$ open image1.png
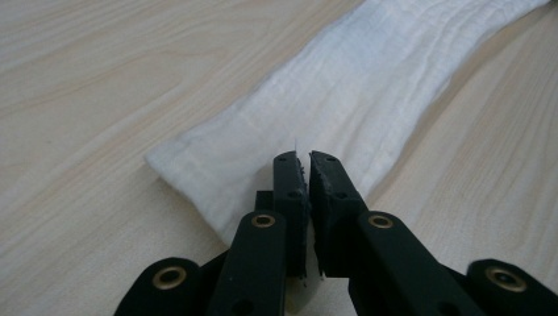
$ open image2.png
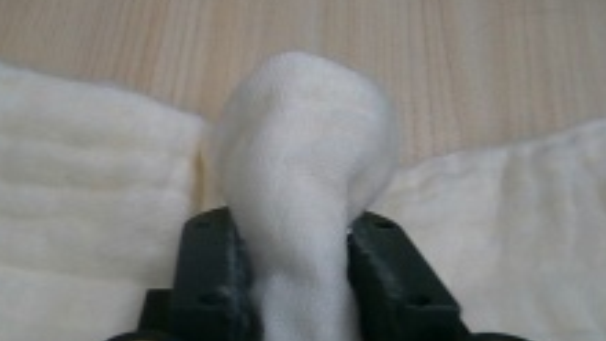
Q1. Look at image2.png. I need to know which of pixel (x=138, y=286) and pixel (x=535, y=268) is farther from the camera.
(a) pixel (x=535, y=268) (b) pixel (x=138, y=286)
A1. a

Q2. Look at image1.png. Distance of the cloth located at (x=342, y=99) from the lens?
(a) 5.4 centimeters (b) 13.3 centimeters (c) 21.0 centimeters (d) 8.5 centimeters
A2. b

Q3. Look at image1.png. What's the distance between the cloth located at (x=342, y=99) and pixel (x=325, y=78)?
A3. 1.6 centimeters

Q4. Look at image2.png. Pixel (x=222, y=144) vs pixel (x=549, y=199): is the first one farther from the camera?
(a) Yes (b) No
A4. b

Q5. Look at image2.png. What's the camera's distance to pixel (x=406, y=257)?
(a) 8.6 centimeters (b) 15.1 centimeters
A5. a

